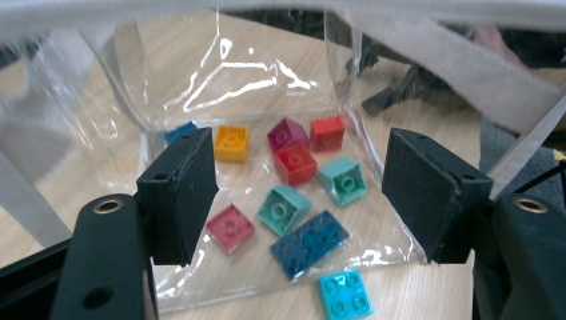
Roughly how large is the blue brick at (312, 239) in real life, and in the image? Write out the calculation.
Physical size ≈ 6.3 cm
Edge pixels: (280, 264), (337, 221)
Size in pixels = sqrt((337 - 280)^2 + (264 - 221)^2) = 71 px
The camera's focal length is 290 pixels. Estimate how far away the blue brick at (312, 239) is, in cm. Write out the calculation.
Distance from the camera = focal length * physical size / size in pixels = 290 * 6.3 / 71 = 25.7 cm
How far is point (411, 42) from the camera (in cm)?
18.7
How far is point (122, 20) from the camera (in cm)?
8.8
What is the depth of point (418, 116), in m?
0.361
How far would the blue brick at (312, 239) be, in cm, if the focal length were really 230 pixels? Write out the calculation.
Distance from the camera = focal length * physical size / size in pixels = 230 * 6.3 / 71 = 20.4 cm
